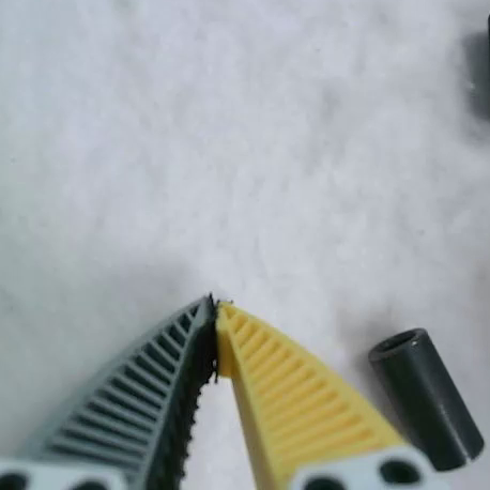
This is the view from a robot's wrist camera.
If I'm looking through this camera, how far away is the loose sleeve at pixel column 427, row 399? Use cm. Roughly is fine. Spell it out.
Thirteen centimetres.
Tell me if the loose sleeve at pixel column 427, row 399 is wider than 3 centimetres.
No.
